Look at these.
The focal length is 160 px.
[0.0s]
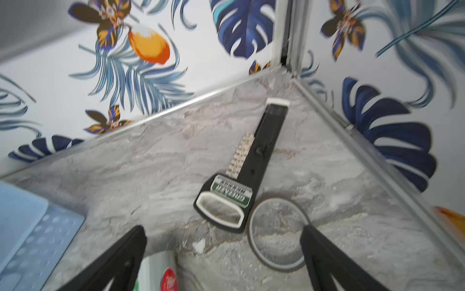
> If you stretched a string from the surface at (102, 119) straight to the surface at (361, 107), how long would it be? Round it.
64 cm.
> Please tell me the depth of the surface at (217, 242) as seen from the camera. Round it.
25 cm.
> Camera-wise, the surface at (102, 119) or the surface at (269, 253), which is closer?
The surface at (269, 253).
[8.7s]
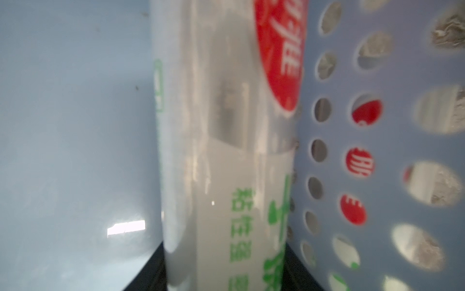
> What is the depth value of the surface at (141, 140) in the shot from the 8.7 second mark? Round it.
9 cm.
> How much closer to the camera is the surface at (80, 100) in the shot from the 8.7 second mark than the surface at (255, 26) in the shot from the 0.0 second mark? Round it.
35 cm.
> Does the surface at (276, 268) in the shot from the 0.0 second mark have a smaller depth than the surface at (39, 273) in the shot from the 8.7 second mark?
No.
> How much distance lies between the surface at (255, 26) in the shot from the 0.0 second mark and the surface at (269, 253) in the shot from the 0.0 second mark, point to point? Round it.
47 cm.
